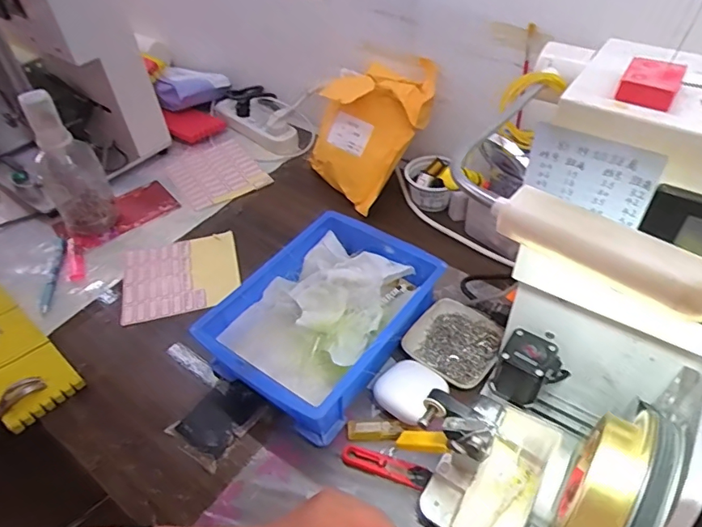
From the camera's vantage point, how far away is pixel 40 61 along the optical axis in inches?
37.56

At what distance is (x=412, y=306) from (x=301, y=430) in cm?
17.6

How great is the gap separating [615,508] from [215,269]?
0.574 metres

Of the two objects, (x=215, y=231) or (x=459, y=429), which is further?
(x=215, y=231)

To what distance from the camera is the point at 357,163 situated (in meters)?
0.786

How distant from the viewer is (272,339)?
58.8cm

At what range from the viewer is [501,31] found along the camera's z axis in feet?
2.033

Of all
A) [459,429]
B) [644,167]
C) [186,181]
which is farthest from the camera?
[186,181]

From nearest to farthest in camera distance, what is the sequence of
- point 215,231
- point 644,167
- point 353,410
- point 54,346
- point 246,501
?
1. point 644,167
2. point 246,501
3. point 353,410
4. point 54,346
5. point 215,231

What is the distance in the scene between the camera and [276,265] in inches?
24.11

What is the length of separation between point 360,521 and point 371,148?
21.56 inches

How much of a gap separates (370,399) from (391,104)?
1.413ft

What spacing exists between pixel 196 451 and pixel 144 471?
0.052 metres

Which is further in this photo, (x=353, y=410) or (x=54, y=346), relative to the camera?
(x=54, y=346)

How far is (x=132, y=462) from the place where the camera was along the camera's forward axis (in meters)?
0.515

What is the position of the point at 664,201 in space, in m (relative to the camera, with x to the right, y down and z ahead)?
(0.181, -0.036, 0.288)

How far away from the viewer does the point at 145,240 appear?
30.37 inches

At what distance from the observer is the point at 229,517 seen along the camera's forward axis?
472 mm

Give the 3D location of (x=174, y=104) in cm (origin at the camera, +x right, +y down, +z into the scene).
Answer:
(-37.8, -34.1, 109.0)

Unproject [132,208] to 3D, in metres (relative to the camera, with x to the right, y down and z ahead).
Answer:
(-0.355, -0.089, 0.824)

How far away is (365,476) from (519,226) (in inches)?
14.36

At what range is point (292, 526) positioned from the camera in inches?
15.94

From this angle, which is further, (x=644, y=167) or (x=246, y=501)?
(x=246, y=501)
